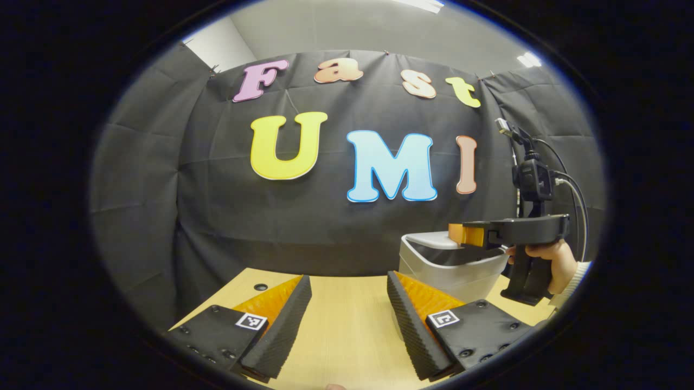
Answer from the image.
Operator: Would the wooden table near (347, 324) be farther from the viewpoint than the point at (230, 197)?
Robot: Nope.
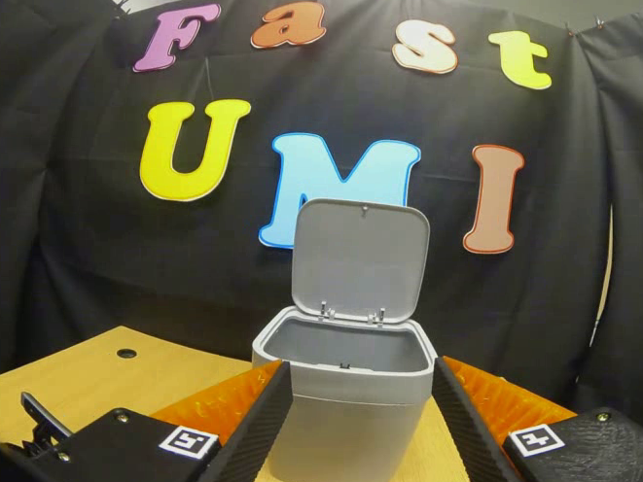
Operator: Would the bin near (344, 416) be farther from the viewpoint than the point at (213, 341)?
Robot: Nope.
